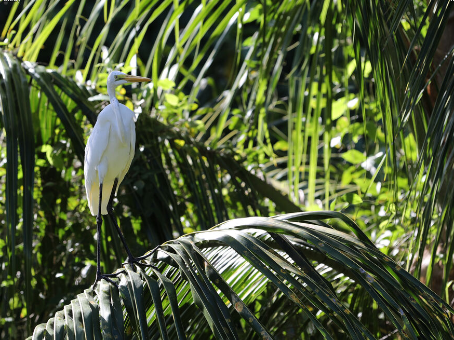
What is the true 3D distance from pixel 91,78 to the great egret at 110,160? Report lengths in centimeters.
63

Please report the distance between the lens and the great egret. Report lengths in centimeters.
292

Determine the distance from pixel 192,166 to pixel 114,158. Report lengths in centimeters.
43

How far off is pixel 114,158 from whoever took this picture? Report lengths in centimeters.
292

